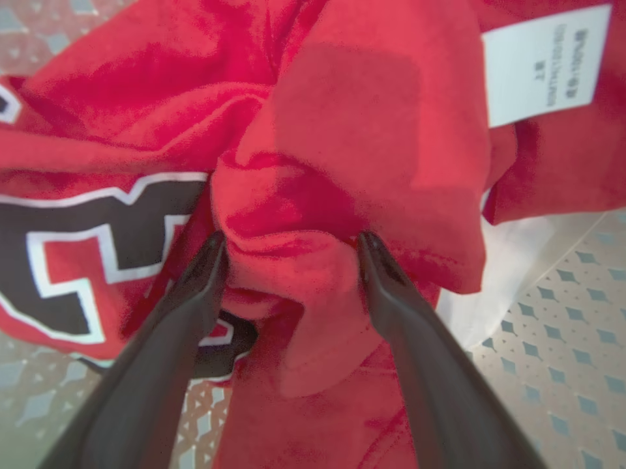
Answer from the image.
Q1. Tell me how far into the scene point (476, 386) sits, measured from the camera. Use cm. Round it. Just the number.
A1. 6

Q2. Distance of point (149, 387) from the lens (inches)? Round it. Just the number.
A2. 2

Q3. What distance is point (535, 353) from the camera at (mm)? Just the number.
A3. 162

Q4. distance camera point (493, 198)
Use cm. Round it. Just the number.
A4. 15

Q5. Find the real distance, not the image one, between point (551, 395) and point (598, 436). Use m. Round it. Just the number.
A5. 0.02

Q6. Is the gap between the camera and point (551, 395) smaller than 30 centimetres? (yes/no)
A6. Yes.

